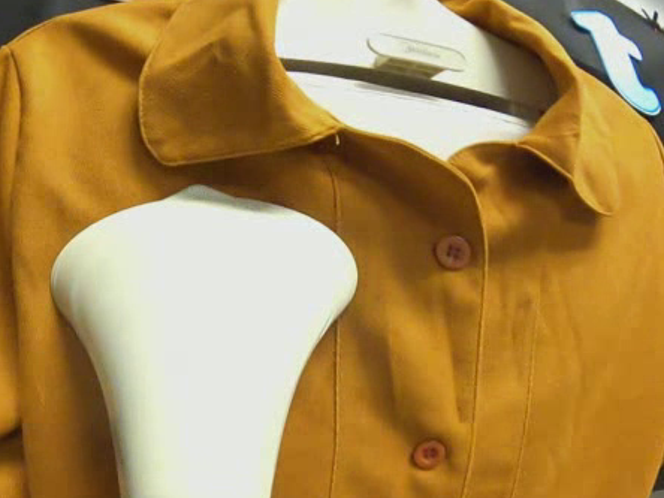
Input: What depth does the camera see the white garment steamer @ [202, 334] at (millimetres)?
Output: 117
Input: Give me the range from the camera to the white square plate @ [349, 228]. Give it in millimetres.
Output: not in frame
Input: How far is the collar @ [219, 72] beyond the point at [201, 437] as seen from the camera (millimetres)?
Output: 66
Input: Is there a mustard-brown button-up jacket in view? Write 1 for yes and 0 for no.
Output: 1
